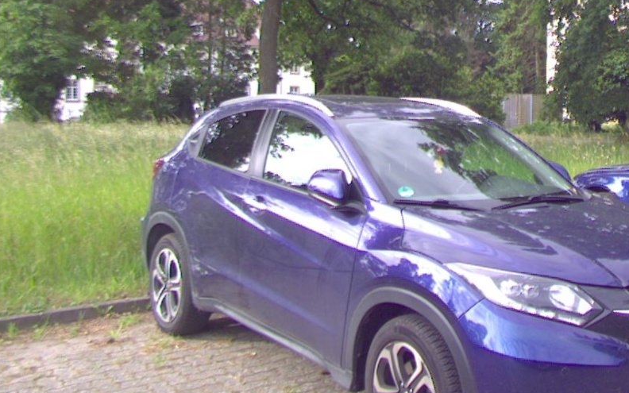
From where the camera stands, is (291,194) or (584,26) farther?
(584,26)

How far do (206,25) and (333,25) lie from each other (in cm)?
1842

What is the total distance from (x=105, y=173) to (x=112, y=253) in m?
1.01

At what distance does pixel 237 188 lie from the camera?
15.7 feet

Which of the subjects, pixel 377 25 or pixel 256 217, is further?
pixel 377 25

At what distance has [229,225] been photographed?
16.0 ft

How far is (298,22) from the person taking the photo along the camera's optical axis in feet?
98.6

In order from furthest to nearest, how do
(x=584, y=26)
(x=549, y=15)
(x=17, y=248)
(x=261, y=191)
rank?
(x=549, y=15) → (x=584, y=26) → (x=17, y=248) → (x=261, y=191)

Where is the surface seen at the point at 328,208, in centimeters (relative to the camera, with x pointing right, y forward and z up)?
(8, 402, -6)

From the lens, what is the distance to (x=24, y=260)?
6.56m

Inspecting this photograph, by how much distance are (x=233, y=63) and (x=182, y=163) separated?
4006 cm

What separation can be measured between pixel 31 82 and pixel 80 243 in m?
41.9

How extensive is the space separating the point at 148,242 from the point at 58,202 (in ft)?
6.14

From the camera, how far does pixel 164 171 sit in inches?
228

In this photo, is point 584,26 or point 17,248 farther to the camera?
point 584,26

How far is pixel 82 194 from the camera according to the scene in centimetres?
716

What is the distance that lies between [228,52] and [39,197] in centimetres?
3817

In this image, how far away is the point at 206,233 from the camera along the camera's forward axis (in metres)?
5.13

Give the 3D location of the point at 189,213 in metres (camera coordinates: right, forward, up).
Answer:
(-0.76, 5.28, -0.09)

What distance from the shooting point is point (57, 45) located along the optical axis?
44.0m

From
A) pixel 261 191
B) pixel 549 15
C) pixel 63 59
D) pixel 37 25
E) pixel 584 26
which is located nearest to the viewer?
pixel 261 191

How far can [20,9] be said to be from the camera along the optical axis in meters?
43.8

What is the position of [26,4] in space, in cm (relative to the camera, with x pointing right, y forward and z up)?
(-1456, 4385, 972)
